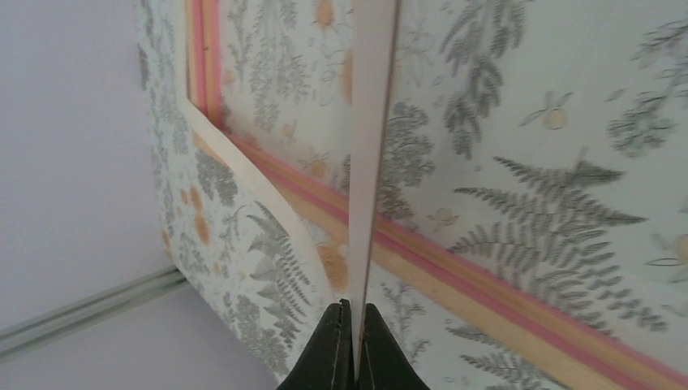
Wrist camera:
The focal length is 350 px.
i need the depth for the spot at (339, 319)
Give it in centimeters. Around 8.0 centimeters.
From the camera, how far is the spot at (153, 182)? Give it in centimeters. That's 53.2 centimeters.
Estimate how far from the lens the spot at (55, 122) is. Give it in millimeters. Roughly 418 millimeters.
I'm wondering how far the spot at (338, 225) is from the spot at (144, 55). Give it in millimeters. They're about 371 millimeters apart.
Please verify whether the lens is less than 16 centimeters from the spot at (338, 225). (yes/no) no
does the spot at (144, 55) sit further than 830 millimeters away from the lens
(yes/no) no
